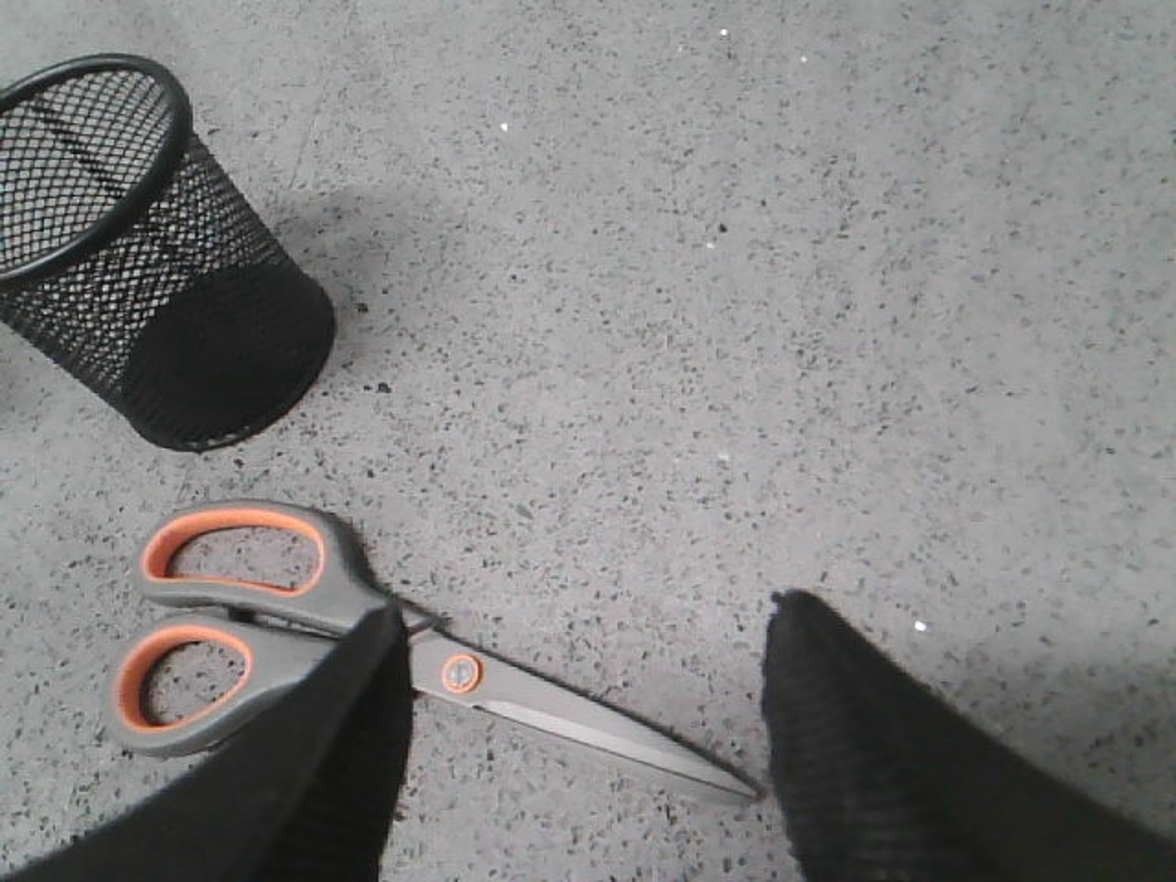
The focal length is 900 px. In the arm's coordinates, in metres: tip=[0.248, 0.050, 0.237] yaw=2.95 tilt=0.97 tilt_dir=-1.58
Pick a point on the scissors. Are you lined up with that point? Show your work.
Scissors: pixel (454, 671)
Going straight down, the gripper lands at: (738, 827)
Gap right in the image ≈ -0.069 m
Gap up in the image ≈ 0.042 m
Image right, in the arm's axes = (cos(yaw), sin(yaw)) = (cos(2.95), sin(2.95)) = (-0.982, 0.190)
Image up, in the arm's axes = (-sin(yaw), cos(yaw)) = (-0.190, -0.982)
Move = gap right × image right + gap up × image up = -0.069 × (-0.982, 0.190) + 0.042 × (-0.190, -0.982) = (0.060, -0.054) m
Target = tip + move = (0.248, 0.050) + (0.060, -0.054) = (0.308, -0.004) m
Length of the move = √(0.060² + (-0.054)²) = 0.081 m
Lined up (within 0.02 m)? 0.081 ≥ 0.02, so no
